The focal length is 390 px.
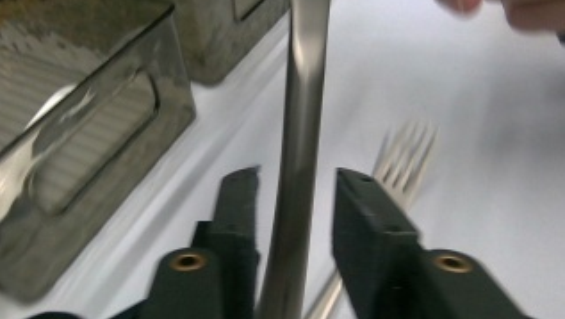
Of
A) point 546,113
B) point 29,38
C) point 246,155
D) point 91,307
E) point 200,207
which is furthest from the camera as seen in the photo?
point 29,38

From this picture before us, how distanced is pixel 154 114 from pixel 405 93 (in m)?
0.17

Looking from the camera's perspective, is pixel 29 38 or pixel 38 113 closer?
pixel 38 113

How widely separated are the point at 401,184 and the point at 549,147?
96 mm

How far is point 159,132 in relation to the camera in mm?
224

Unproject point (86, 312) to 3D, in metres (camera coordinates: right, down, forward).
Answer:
(-0.092, 0.072, 0.174)

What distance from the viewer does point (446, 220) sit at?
0.20 m

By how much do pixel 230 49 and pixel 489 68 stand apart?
18.6cm

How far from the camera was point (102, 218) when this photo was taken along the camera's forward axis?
0.652 feet

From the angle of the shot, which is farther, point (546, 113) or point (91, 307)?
point (546, 113)

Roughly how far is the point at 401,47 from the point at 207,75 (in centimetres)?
15.0

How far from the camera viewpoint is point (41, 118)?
0.15 m

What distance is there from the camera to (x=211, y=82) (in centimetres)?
27.4

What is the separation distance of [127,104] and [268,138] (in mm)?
102

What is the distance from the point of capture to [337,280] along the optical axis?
0.604ft

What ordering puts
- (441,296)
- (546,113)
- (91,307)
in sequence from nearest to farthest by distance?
(441,296) → (91,307) → (546,113)

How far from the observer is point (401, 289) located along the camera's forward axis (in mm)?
74

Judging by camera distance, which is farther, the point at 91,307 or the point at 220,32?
the point at 220,32

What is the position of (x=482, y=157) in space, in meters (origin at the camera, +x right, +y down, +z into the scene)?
(0.117, -0.001, 0.233)

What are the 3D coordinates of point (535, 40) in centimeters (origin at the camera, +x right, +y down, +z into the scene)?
(19.3, -9.1, 30.8)

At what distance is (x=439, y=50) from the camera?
30.2 centimetres

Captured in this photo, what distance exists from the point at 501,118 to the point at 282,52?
159 millimetres

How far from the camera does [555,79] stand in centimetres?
27.8
